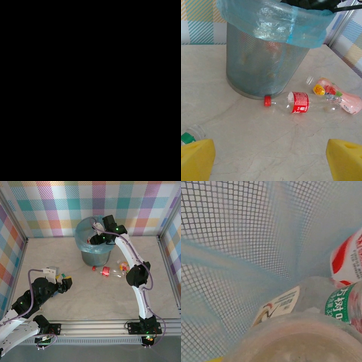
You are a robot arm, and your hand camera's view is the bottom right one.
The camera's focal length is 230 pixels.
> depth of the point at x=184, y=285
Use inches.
6.3 in, roughly.
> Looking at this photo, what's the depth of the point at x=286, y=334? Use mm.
Approximately 69 mm.
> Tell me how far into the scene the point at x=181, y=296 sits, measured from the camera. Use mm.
The point at x=181, y=296 sits about 160 mm away.
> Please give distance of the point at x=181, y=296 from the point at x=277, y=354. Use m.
Approximately 0.110 m.
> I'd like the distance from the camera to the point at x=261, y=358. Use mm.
Approximately 69 mm.
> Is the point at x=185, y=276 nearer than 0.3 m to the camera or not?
yes
